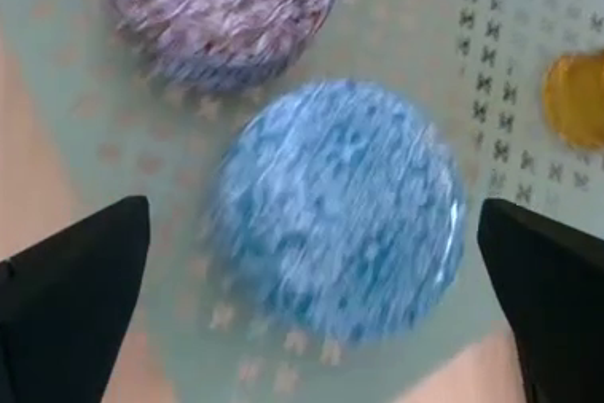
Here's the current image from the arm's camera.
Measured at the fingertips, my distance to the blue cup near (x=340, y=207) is 0.8 cm.
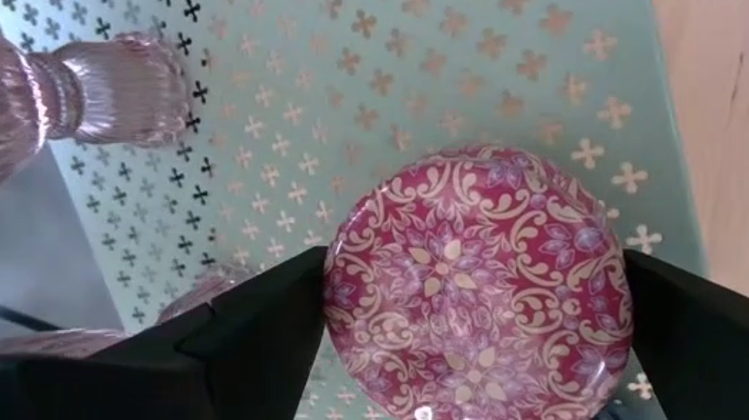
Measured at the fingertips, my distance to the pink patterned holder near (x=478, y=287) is 2.1 cm.
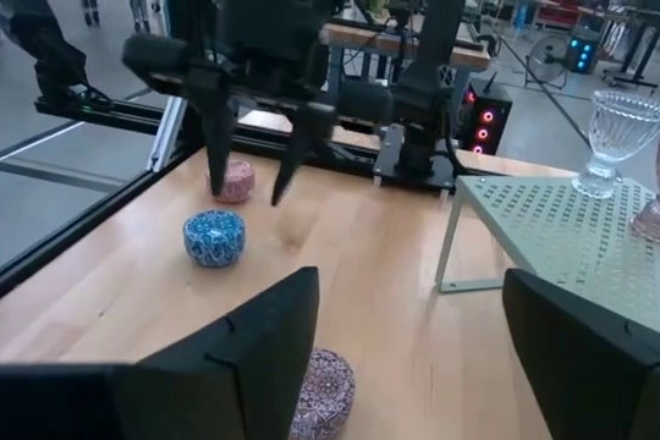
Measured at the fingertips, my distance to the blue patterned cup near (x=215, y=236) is 34.5 cm.
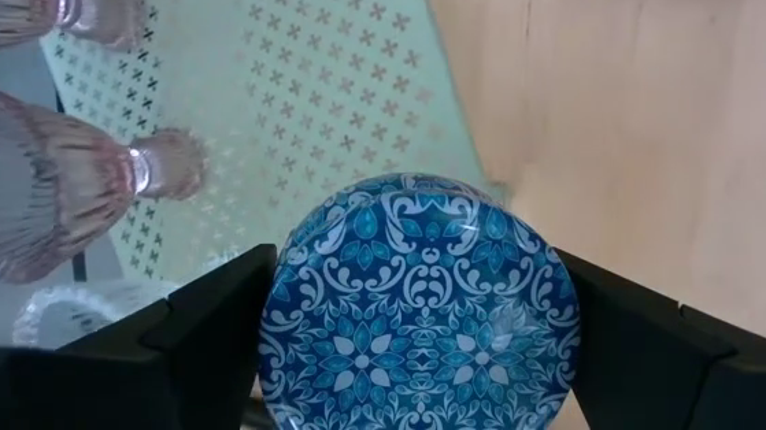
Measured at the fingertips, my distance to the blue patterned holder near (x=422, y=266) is 2.7 cm.
